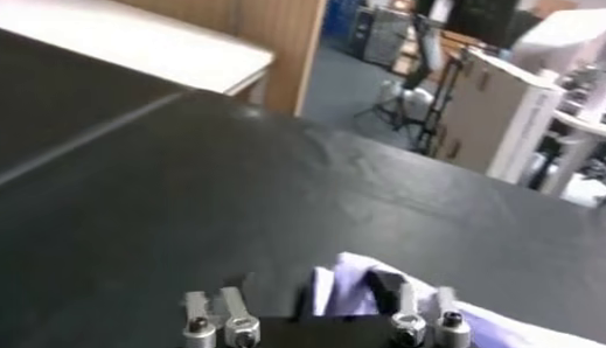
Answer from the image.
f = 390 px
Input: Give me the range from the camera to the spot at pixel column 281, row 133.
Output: It's about 22.8 inches away.
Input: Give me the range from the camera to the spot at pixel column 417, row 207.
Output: It's about 18.9 inches away.
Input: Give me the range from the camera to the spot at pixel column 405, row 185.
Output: It's about 20.8 inches away.
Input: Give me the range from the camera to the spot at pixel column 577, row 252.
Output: It's about 18.8 inches away.
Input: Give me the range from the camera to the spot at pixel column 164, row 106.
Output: It's about 22.3 inches away.
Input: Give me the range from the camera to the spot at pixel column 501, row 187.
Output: It's about 23.9 inches away.
